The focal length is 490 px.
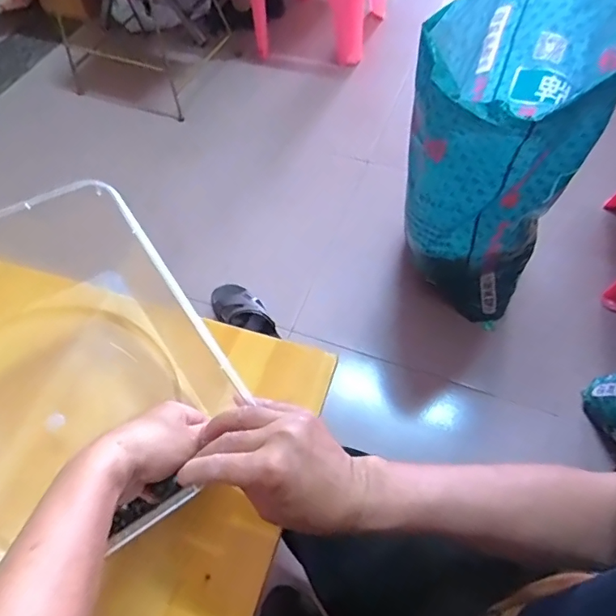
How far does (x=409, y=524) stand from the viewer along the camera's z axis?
373 millimetres

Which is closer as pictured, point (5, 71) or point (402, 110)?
point (402, 110)

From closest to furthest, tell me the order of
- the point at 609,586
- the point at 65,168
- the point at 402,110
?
the point at 609,586 < the point at 402,110 < the point at 65,168

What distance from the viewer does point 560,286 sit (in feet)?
4.805

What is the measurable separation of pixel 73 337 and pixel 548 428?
0.937 metres

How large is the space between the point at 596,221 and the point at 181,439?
128.9cm

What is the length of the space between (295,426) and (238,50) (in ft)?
6.114

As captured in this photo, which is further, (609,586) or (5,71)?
(5,71)

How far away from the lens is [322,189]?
1.625 metres

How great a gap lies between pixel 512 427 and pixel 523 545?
736 millimetres

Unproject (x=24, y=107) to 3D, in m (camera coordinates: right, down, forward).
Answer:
(-0.932, -0.662, 1.622)

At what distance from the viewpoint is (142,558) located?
453 mm

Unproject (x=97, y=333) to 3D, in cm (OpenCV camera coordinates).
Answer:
(-23.5, 2.9, 55.4)

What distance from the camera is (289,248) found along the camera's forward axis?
178.2 centimetres

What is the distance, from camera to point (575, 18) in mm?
789

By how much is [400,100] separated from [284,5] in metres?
0.872

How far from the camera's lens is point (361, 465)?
394mm

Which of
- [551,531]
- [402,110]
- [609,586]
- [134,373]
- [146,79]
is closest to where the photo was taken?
[609,586]

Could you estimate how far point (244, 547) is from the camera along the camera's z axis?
46.3cm

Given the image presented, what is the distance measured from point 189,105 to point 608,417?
143.2 cm

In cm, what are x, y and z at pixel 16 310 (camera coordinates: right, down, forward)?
(-31.2, 0.2, 53.4)

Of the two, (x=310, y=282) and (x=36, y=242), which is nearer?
(x=36, y=242)

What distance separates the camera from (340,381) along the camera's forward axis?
44.10 inches
